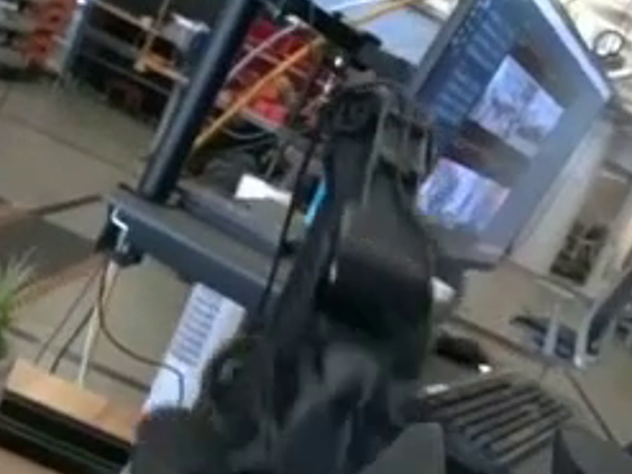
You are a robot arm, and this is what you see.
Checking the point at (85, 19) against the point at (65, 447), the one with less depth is the point at (65, 447).
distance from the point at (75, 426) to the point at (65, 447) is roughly 2.2 centimetres
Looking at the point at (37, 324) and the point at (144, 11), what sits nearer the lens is the point at (37, 324).
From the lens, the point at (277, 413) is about 44.9 centimetres away.
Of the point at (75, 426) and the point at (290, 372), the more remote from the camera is the point at (75, 426).
